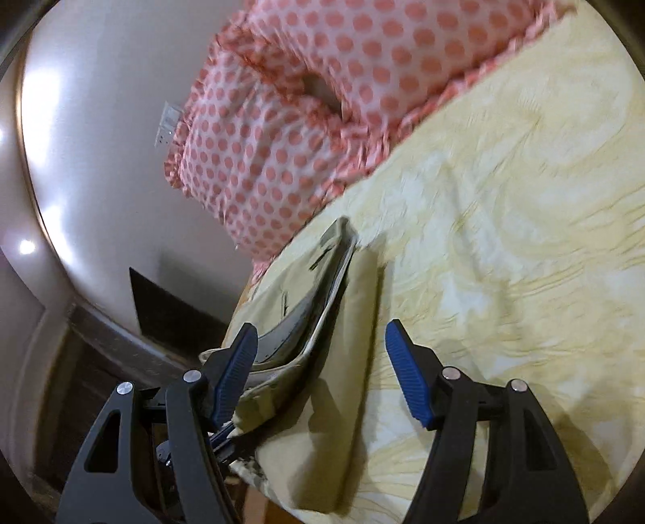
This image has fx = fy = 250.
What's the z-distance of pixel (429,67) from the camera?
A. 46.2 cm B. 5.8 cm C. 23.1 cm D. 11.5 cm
C
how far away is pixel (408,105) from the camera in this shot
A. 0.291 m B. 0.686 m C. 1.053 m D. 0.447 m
A
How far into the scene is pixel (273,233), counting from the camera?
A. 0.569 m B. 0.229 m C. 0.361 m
A
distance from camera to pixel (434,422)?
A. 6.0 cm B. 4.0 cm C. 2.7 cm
A
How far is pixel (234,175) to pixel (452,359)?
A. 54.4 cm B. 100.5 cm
A
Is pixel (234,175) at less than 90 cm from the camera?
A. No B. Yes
B
